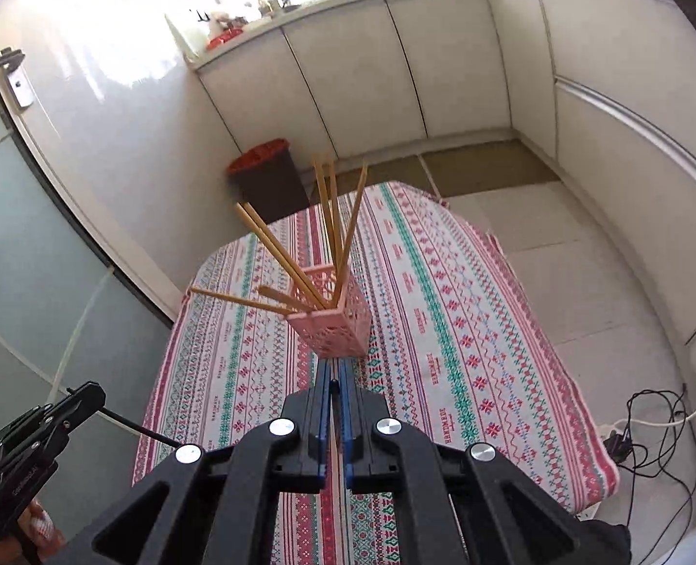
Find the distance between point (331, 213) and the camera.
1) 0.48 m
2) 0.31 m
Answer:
2
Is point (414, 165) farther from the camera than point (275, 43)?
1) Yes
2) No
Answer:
1
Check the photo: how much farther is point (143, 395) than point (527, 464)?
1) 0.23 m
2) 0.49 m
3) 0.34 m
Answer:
1
